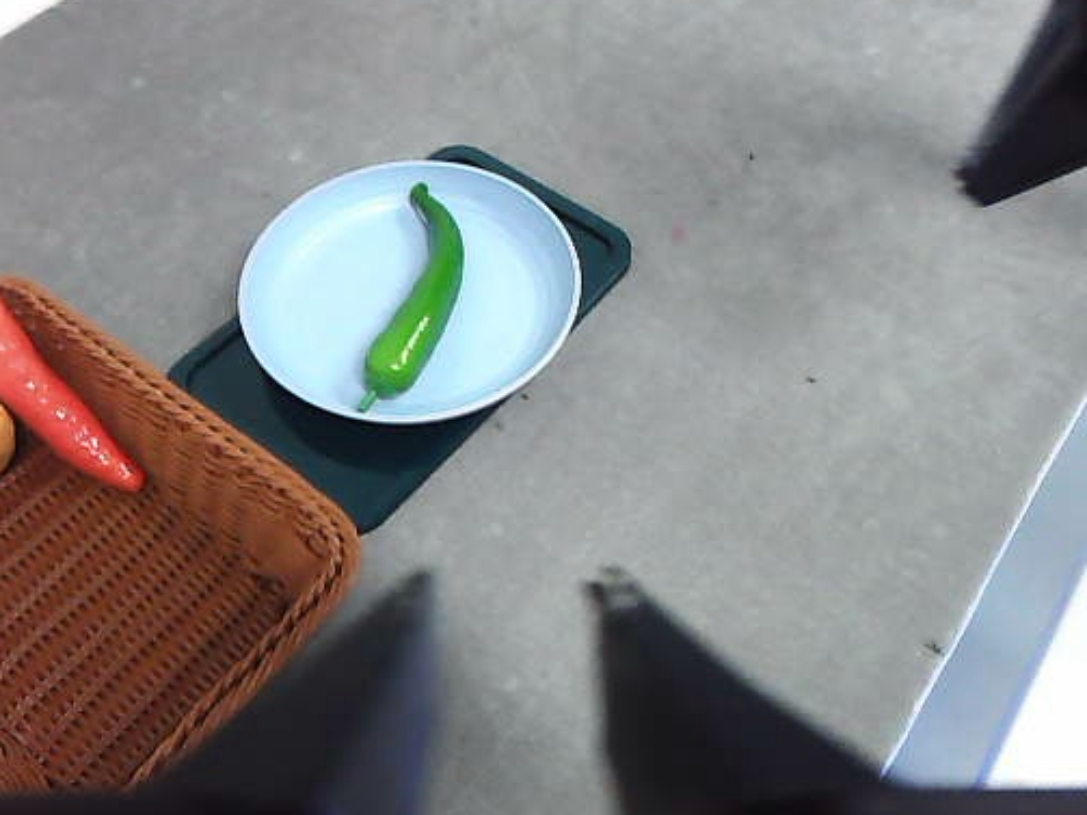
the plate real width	200 millimetres.
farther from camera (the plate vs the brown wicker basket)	The plate.
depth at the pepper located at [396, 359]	550 millimetres.
